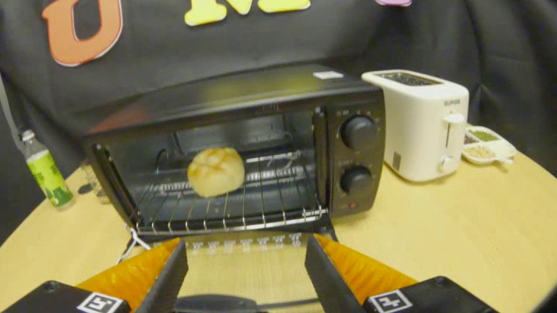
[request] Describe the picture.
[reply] A robot gripper with orange fingers faces an open black toaster oven holding a bun, with a white toaster beside it on a light wooden table.
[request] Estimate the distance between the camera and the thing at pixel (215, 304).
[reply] 17.6 cm.
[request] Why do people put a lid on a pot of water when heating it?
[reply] A lid traps heat, so the water boils sooner.
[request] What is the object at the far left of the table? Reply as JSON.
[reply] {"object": "bottle with a green label"}
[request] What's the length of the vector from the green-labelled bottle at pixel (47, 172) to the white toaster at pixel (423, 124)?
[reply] 65.5 cm.
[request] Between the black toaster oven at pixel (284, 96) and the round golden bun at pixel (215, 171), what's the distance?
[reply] 12.2 cm.
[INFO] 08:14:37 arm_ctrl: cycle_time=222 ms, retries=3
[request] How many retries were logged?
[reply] The log shows 3 retries.
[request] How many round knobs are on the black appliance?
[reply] There are two round knobs on it.
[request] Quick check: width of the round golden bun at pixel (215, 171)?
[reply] 6.7 cm.
